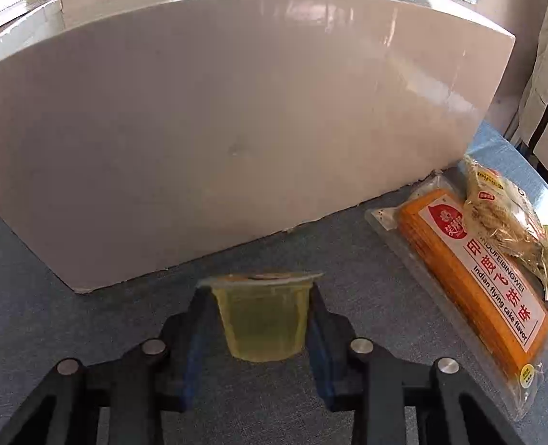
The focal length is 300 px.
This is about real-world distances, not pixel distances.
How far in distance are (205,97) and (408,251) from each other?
13.3 cm

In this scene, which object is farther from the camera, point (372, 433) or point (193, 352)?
point (193, 352)

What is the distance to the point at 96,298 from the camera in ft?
0.42

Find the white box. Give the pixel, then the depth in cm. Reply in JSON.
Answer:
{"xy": [216, 131], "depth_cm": 9.0}

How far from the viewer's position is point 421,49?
0.309ft

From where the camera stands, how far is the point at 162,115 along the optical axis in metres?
0.08

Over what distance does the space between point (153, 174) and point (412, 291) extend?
13.5 cm

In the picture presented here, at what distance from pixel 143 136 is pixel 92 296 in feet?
0.32

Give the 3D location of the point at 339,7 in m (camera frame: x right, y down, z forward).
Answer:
(0.021, -0.064, 0.070)

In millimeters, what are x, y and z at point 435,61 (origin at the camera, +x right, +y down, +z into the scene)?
(73, -70, 103)

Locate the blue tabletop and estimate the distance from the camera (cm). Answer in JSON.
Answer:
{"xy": [72, 338], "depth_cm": 11.3}

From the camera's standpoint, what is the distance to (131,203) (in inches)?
3.86

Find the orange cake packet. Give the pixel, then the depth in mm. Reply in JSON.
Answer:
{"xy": [480, 280], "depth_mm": 131}

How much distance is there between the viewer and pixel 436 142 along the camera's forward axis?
0.519 ft

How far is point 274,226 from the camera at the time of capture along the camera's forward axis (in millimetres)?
150

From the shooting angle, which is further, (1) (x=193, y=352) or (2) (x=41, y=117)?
(1) (x=193, y=352)

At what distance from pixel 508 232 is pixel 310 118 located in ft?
0.48

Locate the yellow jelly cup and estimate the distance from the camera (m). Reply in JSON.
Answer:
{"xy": [261, 319], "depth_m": 0.105}

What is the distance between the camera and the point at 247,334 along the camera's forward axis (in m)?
0.11

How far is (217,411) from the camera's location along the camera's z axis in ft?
0.34

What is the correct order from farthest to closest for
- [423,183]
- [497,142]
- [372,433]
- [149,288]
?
1. [497,142]
2. [423,183]
3. [149,288]
4. [372,433]
